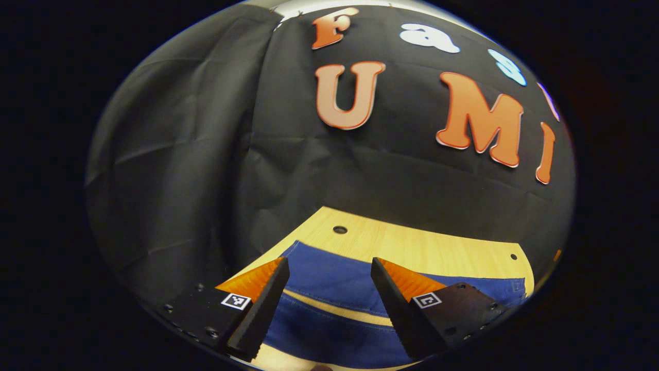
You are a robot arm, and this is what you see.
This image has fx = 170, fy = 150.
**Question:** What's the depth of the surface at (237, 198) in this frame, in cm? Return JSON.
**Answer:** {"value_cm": 73.6}

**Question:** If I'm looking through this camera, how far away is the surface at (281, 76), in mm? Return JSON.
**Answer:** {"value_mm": 538}

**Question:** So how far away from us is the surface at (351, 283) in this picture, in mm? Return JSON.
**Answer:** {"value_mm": 364}

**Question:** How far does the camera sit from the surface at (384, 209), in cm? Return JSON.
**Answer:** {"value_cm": 68.3}

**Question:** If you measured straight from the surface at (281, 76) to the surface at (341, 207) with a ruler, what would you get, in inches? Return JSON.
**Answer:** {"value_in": 29.5}

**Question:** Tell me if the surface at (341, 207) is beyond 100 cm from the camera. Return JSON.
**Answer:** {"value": false}

